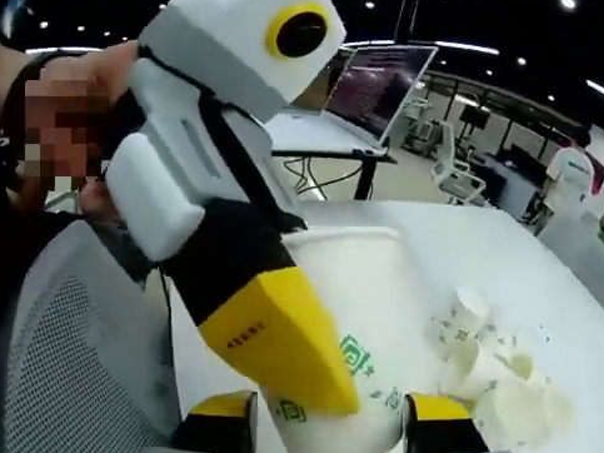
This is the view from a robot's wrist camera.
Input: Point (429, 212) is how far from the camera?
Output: Around 66.5 cm.
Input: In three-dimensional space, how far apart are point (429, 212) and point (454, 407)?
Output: About 67.4 cm.
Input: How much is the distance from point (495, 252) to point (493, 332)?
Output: Estimated: 40.9 cm.
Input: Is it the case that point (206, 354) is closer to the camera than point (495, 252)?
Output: yes
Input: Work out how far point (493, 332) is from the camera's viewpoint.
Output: 25.3 cm.
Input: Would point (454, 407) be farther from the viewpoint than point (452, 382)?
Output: no
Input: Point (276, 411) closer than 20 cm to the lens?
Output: yes
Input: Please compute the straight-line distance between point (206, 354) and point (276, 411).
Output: Around 21.2 cm.
